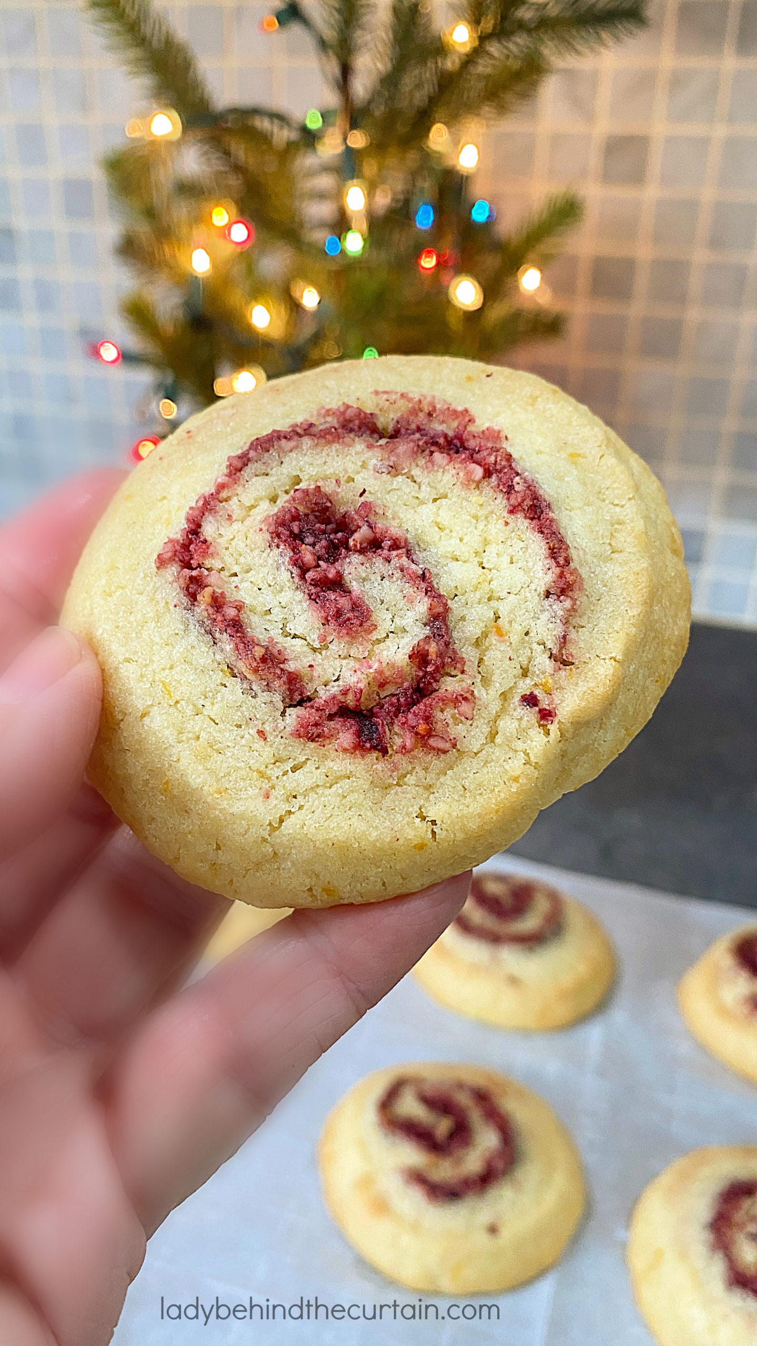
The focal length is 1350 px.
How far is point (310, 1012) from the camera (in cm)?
14.2
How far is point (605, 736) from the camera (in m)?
0.133
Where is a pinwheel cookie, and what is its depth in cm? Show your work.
Pixel: (370, 626)
Edge pixels: (90, 766), (656, 486)
Apparent size = √((656 − 90)² + (766 − 486)²) = 631 px
Actual size ≈ 6.2 cm
Depth = focal length × actual size ÷ apparent size = 1350 × 6.2 ÷ 631 = 13.3 cm
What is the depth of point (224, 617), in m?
0.133
